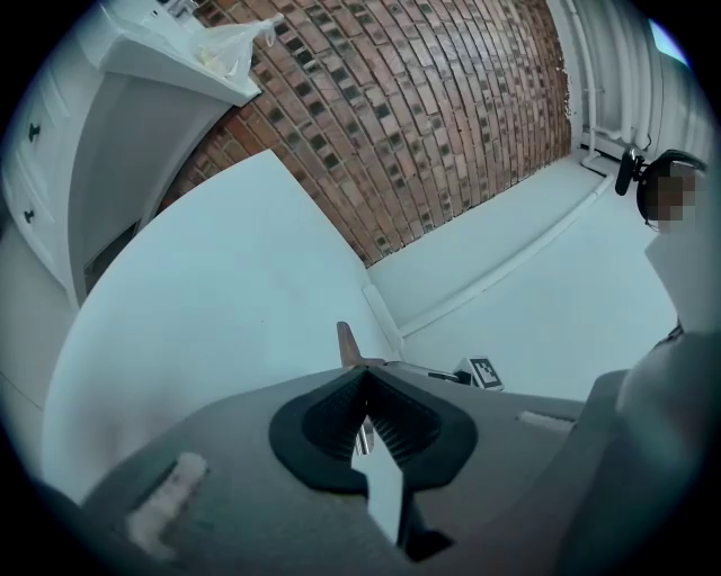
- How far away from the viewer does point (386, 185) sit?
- Looks like 59.6 cm.
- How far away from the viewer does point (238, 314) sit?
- Looks like 12.5 cm.
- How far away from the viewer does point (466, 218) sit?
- Looks like 72.1 cm.
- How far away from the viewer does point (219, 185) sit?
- Looks like 15.3 cm.
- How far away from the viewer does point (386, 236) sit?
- Looks like 76.3 cm.
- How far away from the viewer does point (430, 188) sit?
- Looks like 63.7 cm.
